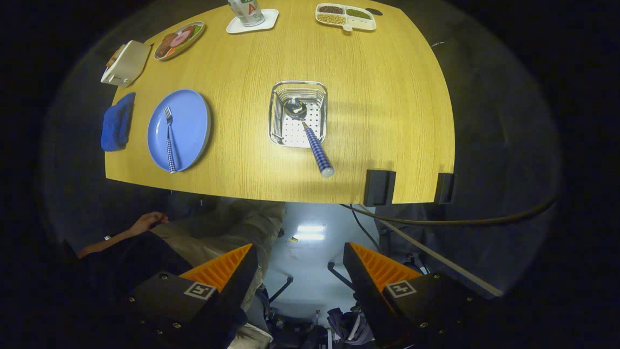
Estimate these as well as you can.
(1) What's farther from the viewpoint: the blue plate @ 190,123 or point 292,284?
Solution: Point 292,284
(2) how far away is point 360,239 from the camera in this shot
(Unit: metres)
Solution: Roughly 1.078 meters
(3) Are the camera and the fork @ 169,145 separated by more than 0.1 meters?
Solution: Yes
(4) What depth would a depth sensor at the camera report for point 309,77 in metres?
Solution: Roughly 0.301 meters
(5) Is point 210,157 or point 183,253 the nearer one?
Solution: Point 183,253
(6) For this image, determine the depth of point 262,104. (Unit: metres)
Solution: Roughly 0.310 meters
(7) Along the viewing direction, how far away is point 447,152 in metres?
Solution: Roughly 0.311 meters
